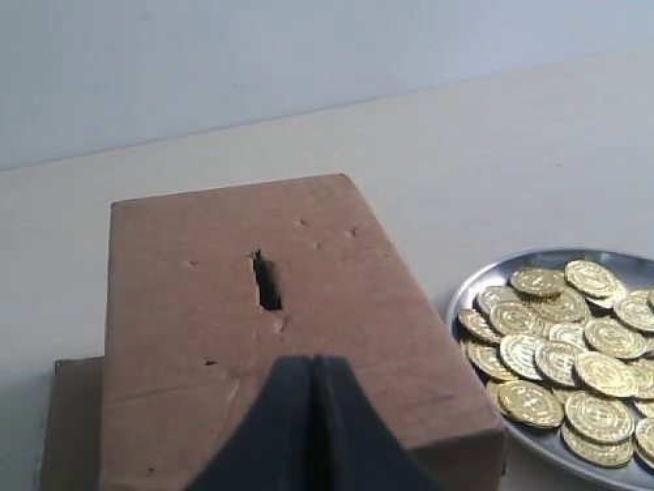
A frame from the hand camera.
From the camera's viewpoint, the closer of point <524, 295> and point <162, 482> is point <162, 482>.
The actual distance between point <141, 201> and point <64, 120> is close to 31.5cm.
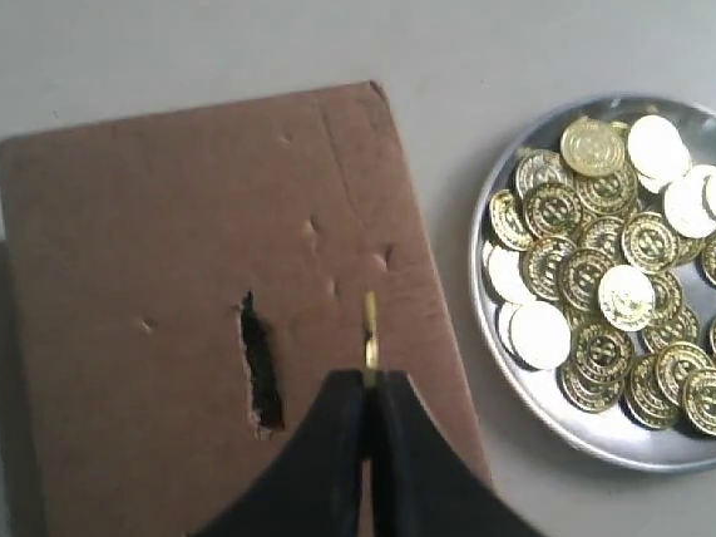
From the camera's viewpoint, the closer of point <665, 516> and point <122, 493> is point <122, 493>.
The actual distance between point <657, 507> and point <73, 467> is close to 27.6cm.
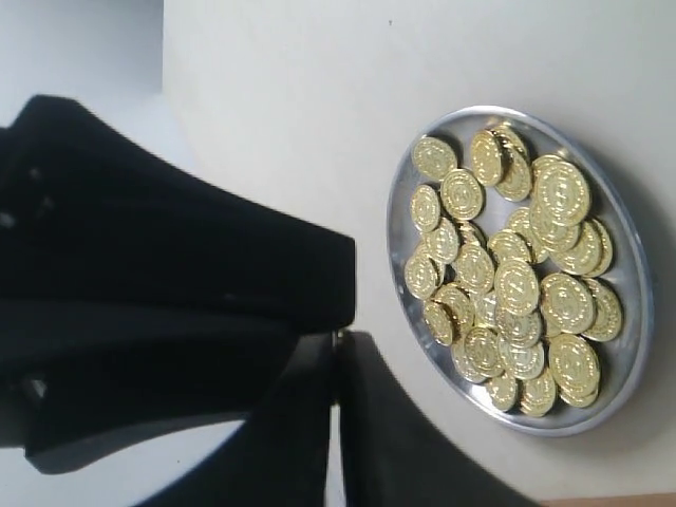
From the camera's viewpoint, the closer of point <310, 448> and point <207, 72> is point <310, 448>.
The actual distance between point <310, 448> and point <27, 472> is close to 61.9cm.
